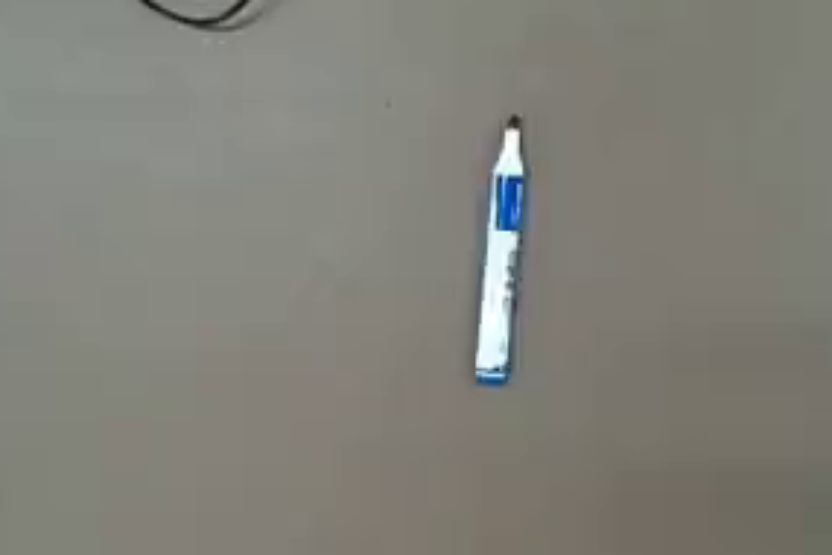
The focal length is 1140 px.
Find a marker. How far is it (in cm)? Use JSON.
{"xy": [494, 252], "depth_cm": 58.2}
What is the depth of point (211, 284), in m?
0.596
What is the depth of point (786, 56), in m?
0.569
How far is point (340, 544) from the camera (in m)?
0.609
